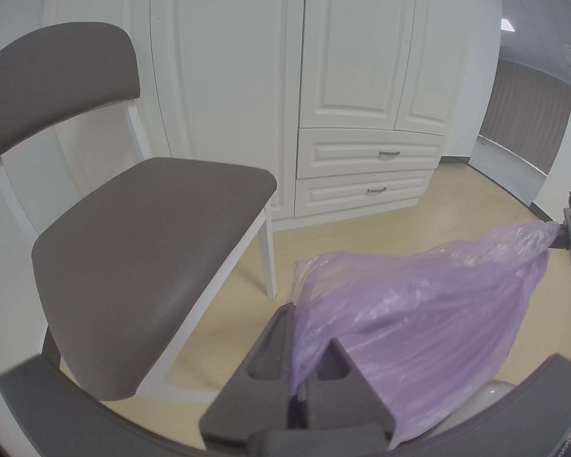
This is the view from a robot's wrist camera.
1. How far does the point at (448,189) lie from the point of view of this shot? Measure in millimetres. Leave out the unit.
1164
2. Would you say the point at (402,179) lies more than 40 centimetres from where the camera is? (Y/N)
Y.
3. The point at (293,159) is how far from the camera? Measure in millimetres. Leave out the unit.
609
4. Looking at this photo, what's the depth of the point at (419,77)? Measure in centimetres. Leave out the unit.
46.6
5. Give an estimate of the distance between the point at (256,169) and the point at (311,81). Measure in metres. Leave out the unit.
0.352
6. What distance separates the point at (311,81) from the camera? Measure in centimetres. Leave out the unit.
44.2
